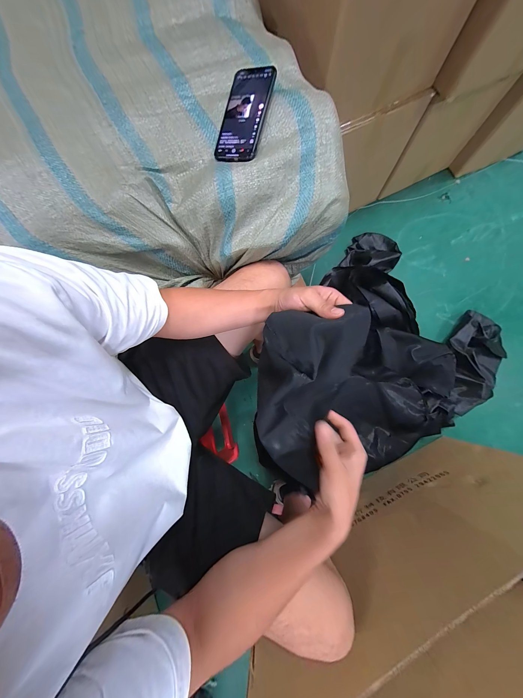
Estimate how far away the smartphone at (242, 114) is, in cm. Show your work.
Edge pixels: (258, 67), (232, 162)
Actual size parallel to the image plane ~ 17.0 cm
Size in pixels = sqrt((258 - 232)**2 + (162 - 67)**2) = 98 px
Focal length ~ 230 px
Distance = focal length * actual size / size in pixels = 230 * 17.0 / 98 = 39.9 cm
